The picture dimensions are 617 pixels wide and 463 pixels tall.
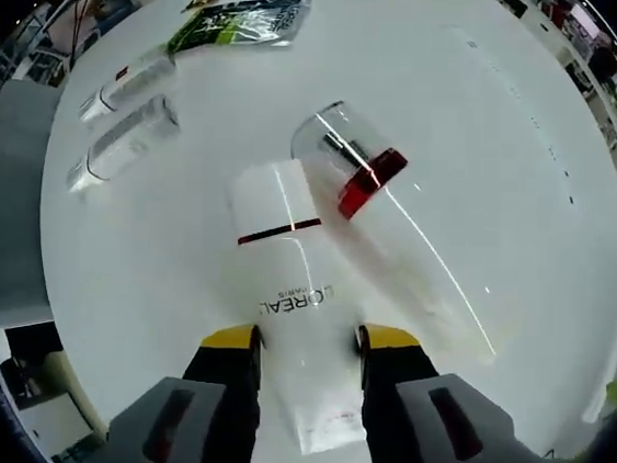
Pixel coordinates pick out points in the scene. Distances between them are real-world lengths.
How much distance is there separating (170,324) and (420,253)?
0.165 m

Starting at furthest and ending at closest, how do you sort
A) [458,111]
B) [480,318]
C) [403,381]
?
1. [458,111]
2. [480,318]
3. [403,381]

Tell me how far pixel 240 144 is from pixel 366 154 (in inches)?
3.31

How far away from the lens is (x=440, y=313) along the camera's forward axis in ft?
0.402

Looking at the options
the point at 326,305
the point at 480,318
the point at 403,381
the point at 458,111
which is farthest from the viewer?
the point at 458,111

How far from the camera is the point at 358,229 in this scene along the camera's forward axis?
0.131 m

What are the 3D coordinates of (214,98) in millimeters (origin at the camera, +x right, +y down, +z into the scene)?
(-73, -102, 146)

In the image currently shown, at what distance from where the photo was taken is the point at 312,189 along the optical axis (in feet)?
0.436

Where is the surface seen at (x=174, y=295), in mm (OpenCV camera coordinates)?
(-85, 41, 126)

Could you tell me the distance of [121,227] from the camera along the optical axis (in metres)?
0.133

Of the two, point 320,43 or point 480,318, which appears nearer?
point 480,318

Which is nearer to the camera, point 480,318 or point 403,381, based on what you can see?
point 403,381

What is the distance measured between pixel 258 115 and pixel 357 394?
0.180m

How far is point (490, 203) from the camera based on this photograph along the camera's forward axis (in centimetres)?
13.2

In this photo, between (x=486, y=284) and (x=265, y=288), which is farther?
(x=486, y=284)

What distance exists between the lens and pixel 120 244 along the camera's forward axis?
0.131 m

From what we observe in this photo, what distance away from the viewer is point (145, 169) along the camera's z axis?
0.139 meters

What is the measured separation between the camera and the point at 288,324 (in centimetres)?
9.9

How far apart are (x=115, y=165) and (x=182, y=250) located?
3.71 inches

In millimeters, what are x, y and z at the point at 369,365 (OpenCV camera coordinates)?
(23, 51, 76)

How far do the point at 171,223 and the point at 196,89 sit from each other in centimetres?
11.3

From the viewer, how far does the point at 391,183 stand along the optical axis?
0.440 feet

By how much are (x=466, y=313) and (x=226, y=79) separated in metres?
0.249
